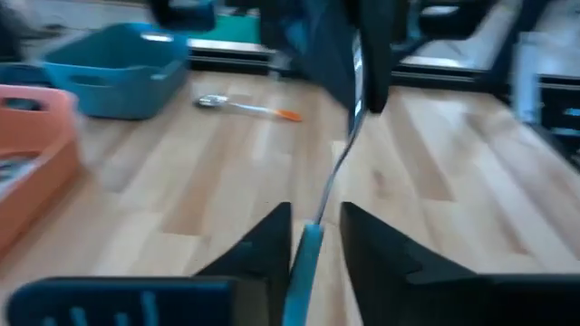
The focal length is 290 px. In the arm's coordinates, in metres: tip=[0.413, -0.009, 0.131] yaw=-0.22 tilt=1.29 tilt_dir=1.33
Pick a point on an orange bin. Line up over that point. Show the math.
Orange bin: at (37, 131)
Where the gripper would land: below the image
Offset right in the image ≈ -0.287 m
Offset up in the image ≈ 0.205 m
Image right, in the arm's axes = (cos(yaw), sin(yaw)) = (cos(-0.22), sin(-0.22)) = (0.976, -0.218)
Image up, in the arm's axes = (-sin(yaw), cos(yaw)) = (0.218, 0.976)
Move = offset right · image right + offset up · image up = -0.287 · (0.976, -0.218) + 0.205 · (0.218, 0.976) = (-0.235, 0.263) m
New position = tip + move = (0.413, -0.009) + (-0.235, 0.263) = (0.178, 0.254) m
Length of the move = √((-0.235)² + 0.263²) = 0.353 m
Lined up before the move (within 0.02 m)? 0.353 ≥ 0.02, so no
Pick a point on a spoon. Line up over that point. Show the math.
Spoon: at (210, 100)
Where the gripper would land: below the image
Offset right in the image ≈ -0.131 m
Offset up in the image ≈ 0.356 m
Image right, in the arm's axes = (cos(yaw), sin(yaw)) = (cos(-0.22), sin(-0.22)) = (0.976, -0.218)
Image up, in the arm's axes = (-sin(yaw), cos(yaw)) = (0.218, 0.976)
Move = offset right · image right + offset up · image up = -0.131 · (0.976, -0.218) + 0.356 · (0.218, 0.976) = (-0.050, 0.376) m
New position = tip + move = (0.413, -0.009) + (-0.050, 0.376) = (0.363, 0.367) m
Length of the move = √((-0.050)² + 0.376²) = 0.379 m
Lined up before the move (within 0.02 m)? 0.379 ≥ 0.02, so no
